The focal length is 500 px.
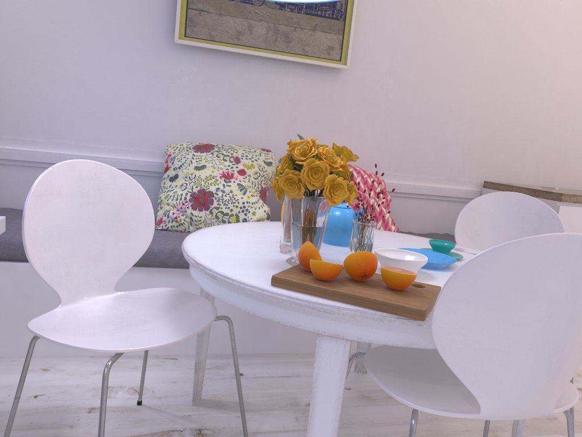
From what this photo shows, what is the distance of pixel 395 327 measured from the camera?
3.49ft

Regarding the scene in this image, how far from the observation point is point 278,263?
1365 millimetres

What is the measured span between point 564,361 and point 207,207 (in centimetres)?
167

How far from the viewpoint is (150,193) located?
2.75 meters

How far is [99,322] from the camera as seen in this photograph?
134 cm

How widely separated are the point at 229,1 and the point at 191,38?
0.92 ft

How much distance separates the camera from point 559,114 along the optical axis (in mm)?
3364

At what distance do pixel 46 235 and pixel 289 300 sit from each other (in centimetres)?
70

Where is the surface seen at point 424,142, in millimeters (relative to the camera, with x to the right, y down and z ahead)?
(833, -472, 3138)

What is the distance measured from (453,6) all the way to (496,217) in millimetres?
1506

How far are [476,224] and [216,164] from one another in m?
1.25

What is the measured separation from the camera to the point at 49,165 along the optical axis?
102 inches

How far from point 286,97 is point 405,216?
1.06 metres

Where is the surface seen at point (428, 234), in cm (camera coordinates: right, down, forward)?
(85, 10, 312)

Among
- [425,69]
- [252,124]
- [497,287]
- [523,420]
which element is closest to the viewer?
[497,287]

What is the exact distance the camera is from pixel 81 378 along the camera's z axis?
1.89m

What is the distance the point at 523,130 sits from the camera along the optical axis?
130 inches

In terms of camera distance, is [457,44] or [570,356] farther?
[457,44]

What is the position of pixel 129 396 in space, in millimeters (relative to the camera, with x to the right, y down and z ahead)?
(-576, 637, 1801)

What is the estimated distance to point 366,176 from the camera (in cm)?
278

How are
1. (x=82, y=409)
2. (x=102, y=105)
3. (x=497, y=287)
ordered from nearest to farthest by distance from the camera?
(x=497, y=287) → (x=82, y=409) → (x=102, y=105)

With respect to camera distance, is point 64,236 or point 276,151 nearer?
point 64,236

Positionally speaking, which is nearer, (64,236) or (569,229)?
(64,236)
